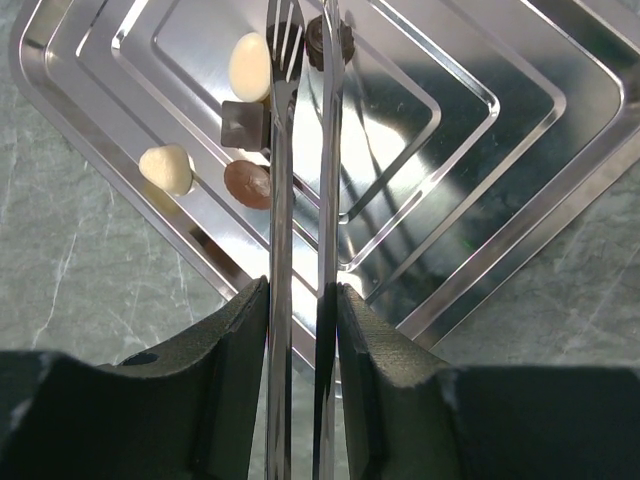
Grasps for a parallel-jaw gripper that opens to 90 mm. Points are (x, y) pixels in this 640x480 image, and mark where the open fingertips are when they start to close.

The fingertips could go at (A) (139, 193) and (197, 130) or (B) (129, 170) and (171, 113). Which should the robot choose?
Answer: A

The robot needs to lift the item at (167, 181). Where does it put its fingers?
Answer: [[172, 210], [174, 127]]

